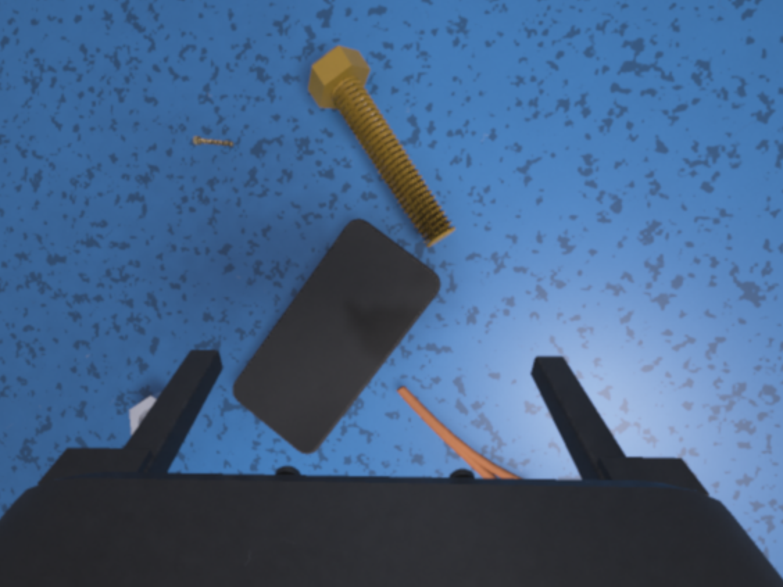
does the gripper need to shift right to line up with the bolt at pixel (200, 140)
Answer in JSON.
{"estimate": false}
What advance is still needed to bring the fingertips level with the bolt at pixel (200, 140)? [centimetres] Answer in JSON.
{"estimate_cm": 16.1}
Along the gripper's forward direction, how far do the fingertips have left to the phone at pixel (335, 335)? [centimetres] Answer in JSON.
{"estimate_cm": 9.2}
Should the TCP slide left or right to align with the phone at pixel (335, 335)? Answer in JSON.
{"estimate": "left"}
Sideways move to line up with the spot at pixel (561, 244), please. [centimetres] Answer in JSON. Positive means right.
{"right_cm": 10.6}
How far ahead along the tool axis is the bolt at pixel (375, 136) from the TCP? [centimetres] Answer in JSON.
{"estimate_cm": 12.4}
